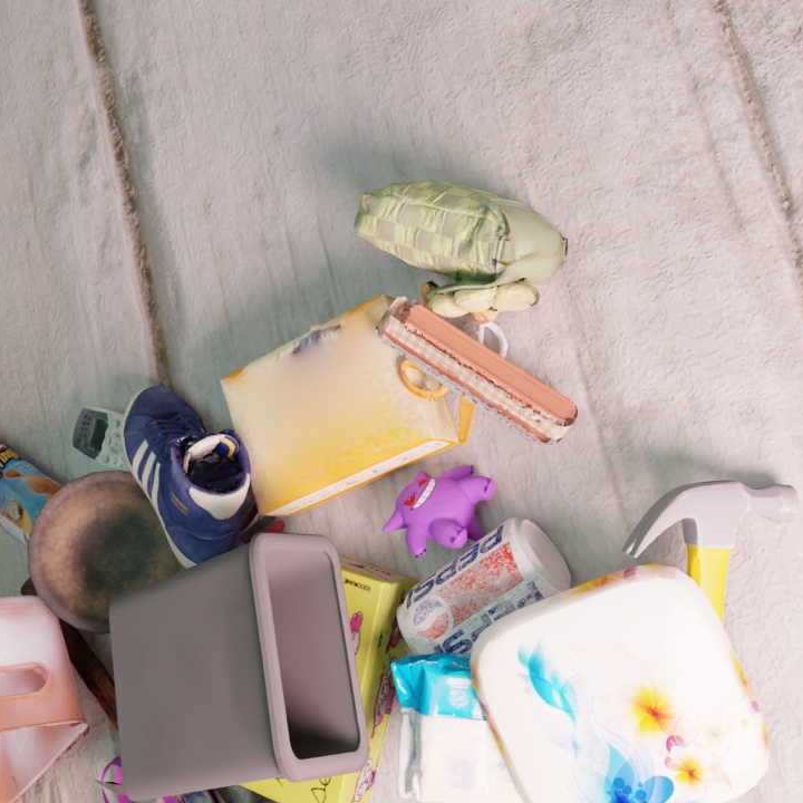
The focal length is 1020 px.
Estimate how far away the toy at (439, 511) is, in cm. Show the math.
Endpoints: (382, 529), (480, 529)
Physical size ≈ 8.7 cm
Size in pixels = 480 - 382 = 98 px
Distance from the camera = focal length × physical size / size in pixels = 1020 × 8.7 / 98 = 90.6 cm
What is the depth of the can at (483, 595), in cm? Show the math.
Endpoints: (405, 642), (555, 545)
Physical size ≈ 15.0 cm
Size in pixels = √((555 - 405)² + (642 - 545)²) = 179 px
Distance from the camera = focal length × physical size / size in pixels = 1020 × 15.0 / 179 = 85.5 cm
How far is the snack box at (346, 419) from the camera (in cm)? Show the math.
Endpoints: (256, 499), (474, 406)
Physical size ≈ 22.1 cm
Size in pixels = √((474 - 256)² + (499 - 406)²) = 237 px
Distance from the camera = focal length × physical size / size in pixels = 1020 × 22.1 / 237 = 95.1 cm
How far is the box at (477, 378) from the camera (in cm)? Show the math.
Endpoints: (386, 312), (568, 430)
Physical size ≈ 18.3 cm
Size in pixels = √((568 - 386)² + (430 - 312)²) = 217 px
Distance from the camera = focal length × physical size / size in pixels = 1020 × 18.3 / 217 = 86.0 cm
